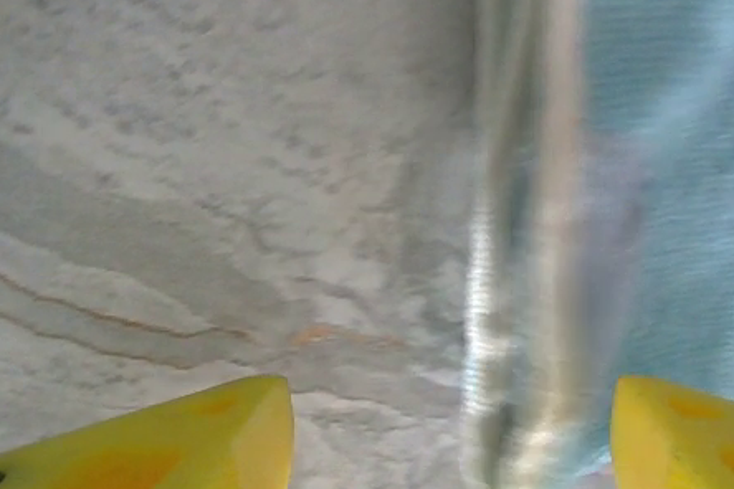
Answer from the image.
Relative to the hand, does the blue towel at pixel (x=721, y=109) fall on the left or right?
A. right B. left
A

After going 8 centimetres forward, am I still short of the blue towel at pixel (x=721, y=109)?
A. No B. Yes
A

